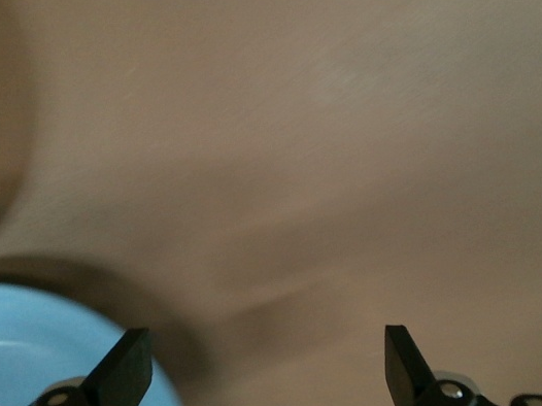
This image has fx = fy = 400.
the round blue plastic plate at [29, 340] forward distance from tips along the tool axis (meters):
0.03
the round blue plastic plate height off gripper centerline, wrist view (meters):
down by 0.02
the round blue plastic plate L-R distance from jaws (meters):
left by 0.12
